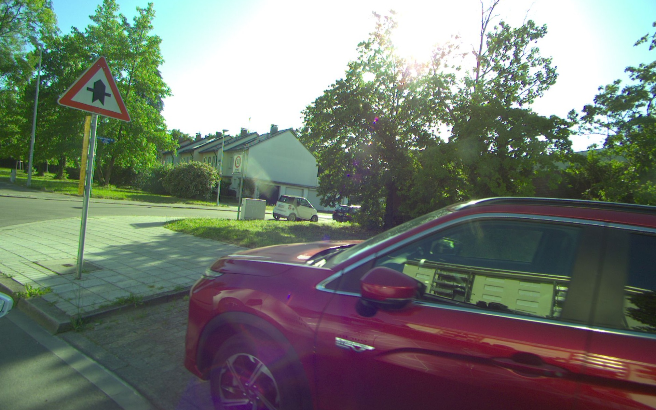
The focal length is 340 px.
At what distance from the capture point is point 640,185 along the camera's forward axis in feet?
27.3

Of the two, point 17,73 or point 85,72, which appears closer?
point 85,72

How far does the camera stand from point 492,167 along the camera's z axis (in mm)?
9708

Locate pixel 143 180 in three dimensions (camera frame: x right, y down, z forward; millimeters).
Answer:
(-16243, -2792, 29455)

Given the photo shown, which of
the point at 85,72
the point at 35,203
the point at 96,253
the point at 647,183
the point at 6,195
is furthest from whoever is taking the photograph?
the point at 6,195

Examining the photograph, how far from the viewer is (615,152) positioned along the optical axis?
7.97 meters

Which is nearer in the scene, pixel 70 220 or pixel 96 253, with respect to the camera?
pixel 96 253

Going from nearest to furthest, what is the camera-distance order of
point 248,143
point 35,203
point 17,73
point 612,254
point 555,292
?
point 612,254 → point 555,292 → point 35,203 → point 17,73 → point 248,143

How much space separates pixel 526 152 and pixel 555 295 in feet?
28.0

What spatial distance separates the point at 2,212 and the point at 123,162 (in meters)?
19.5

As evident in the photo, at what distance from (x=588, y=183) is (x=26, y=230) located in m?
16.8

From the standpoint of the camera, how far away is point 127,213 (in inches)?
572

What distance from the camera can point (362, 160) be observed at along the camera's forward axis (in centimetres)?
1446

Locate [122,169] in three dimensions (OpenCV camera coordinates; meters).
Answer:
(-21.38, -4.44, 34.78)

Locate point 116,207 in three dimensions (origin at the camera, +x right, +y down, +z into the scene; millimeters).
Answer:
(-10597, -336, 16792)

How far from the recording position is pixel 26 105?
132ft

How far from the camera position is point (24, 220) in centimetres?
966

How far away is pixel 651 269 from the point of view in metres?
1.29

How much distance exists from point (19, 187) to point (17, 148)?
29.4 metres

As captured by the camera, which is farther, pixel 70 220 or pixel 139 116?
pixel 139 116

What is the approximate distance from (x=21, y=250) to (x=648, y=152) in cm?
1293

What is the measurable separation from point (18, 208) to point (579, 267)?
52.5 feet

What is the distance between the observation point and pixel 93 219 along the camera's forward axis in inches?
424
